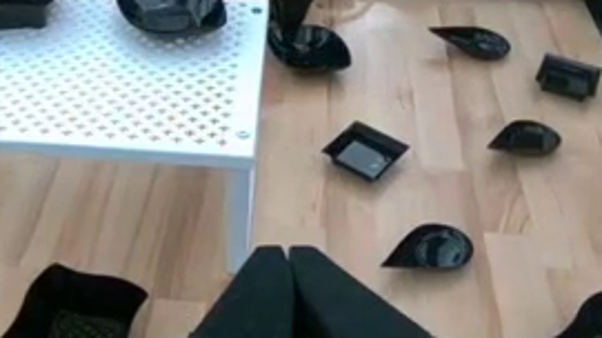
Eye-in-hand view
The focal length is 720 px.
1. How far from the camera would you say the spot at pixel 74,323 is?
That's 521 millimeters.
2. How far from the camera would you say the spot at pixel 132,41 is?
That's 603 millimeters.
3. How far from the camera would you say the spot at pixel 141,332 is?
That's 545 millimeters.
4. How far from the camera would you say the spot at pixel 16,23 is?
That's 584 millimeters.
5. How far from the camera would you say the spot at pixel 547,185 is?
That's 714 millimeters.
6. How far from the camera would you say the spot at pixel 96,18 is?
That's 623 millimeters.
